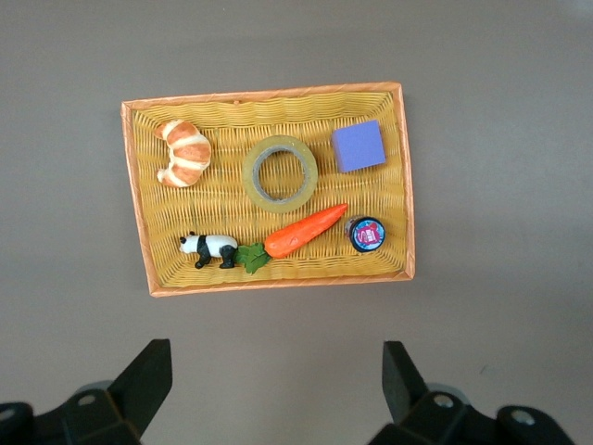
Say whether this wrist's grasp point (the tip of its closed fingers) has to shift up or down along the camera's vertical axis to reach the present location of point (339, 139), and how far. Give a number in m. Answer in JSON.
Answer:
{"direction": "up", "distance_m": 0.184}

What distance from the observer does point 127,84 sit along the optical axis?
21.78 inches

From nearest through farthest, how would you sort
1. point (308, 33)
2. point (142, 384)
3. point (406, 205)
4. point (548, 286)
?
1. point (142, 384)
2. point (406, 205)
3. point (308, 33)
4. point (548, 286)

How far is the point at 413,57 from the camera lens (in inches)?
21.60

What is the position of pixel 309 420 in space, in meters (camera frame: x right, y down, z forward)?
(0.018, 0.332, 0.611)

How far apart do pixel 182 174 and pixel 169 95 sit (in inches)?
5.36

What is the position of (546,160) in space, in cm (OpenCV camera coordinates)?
(39.2, -10.4, 56.5)

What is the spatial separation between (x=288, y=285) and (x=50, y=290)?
0.401 metres

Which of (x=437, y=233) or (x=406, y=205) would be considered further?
(x=437, y=233)

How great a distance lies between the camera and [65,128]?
22.06 inches

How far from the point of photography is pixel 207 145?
529 millimetres

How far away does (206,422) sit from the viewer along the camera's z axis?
24.05 inches

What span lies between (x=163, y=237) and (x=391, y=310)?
383 mm

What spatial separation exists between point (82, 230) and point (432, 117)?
0.586 m

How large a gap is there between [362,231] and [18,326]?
58.6 centimetres

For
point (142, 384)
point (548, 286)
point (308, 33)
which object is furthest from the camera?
point (548, 286)

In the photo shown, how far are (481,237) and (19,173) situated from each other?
74.8cm

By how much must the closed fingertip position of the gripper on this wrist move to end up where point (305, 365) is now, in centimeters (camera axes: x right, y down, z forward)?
(2.0, 17.1, 43.6)

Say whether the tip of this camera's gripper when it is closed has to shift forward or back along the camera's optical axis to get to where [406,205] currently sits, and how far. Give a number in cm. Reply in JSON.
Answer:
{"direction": "forward", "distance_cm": 34.7}

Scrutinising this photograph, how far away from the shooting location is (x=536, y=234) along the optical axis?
57.8 centimetres

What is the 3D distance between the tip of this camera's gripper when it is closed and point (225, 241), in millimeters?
405

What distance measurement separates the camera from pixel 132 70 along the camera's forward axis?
551 mm

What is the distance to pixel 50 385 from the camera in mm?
604

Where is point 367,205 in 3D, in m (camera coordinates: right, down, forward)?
(0.108, -0.034, 0.571)

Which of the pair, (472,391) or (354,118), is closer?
(354,118)

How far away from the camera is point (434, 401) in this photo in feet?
0.343
